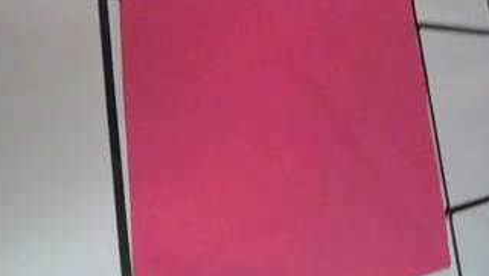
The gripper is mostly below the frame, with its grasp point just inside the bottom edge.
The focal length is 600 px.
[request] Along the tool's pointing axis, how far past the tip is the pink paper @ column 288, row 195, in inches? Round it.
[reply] about 5 in
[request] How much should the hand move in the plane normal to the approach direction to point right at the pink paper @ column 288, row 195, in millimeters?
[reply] right 30 mm, then down 84 mm
